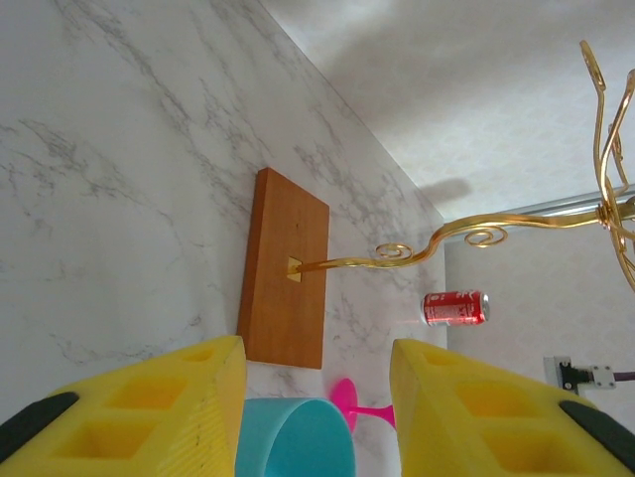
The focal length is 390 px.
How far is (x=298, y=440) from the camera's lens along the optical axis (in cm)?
23.6

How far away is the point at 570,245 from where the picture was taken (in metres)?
0.831

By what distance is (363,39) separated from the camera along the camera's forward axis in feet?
1.817

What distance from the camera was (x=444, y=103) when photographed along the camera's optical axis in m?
0.645

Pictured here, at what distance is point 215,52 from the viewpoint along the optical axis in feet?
1.441

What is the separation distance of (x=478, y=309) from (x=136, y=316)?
0.585 meters

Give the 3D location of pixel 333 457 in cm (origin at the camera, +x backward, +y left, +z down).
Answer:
(-23.5, -1.1, 13.4)

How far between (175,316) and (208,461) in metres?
0.292

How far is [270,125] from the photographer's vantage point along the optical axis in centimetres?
49.4

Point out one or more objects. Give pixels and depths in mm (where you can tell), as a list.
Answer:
- red can (455, 309): 719 mm
- teal glass (299, 437)

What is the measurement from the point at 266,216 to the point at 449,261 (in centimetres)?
68.8

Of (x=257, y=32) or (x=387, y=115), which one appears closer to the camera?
(x=257, y=32)

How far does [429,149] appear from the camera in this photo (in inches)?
29.75

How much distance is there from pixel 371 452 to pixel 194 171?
446 millimetres

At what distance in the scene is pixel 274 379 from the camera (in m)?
0.420

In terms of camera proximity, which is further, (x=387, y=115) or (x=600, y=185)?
(x=387, y=115)

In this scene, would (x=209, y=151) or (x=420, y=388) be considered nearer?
(x=420, y=388)

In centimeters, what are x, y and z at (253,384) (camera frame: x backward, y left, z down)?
(-39.6, 6.4, 15.0)
